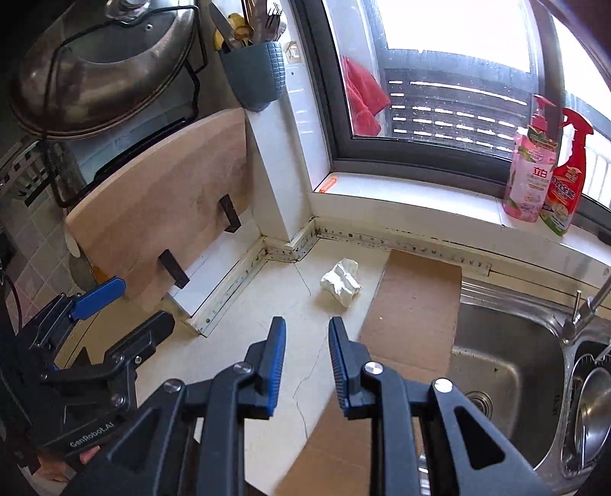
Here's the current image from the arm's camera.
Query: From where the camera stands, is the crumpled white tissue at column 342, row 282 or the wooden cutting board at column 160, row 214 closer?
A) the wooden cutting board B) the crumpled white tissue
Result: A) the wooden cutting board
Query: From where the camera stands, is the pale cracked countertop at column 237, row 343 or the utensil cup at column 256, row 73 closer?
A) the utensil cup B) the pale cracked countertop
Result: A) the utensil cup
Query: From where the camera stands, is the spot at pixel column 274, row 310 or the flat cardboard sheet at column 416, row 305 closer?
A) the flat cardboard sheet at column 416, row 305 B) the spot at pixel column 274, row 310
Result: A) the flat cardboard sheet at column 416, row 305
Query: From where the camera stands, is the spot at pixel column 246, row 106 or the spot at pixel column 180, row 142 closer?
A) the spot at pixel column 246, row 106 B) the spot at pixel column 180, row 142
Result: B) the spot at pixel column 180, row 142
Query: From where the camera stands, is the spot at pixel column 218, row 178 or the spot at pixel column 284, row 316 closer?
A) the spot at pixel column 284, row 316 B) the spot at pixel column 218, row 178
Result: B) the spot at pixel column 218, row 178
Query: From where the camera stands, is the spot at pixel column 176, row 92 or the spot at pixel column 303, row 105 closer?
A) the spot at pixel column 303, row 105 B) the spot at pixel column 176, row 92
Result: B) the spot at pixel column 176, row 92
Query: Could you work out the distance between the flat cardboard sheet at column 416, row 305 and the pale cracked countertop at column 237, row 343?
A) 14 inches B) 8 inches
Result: A) 14 inches
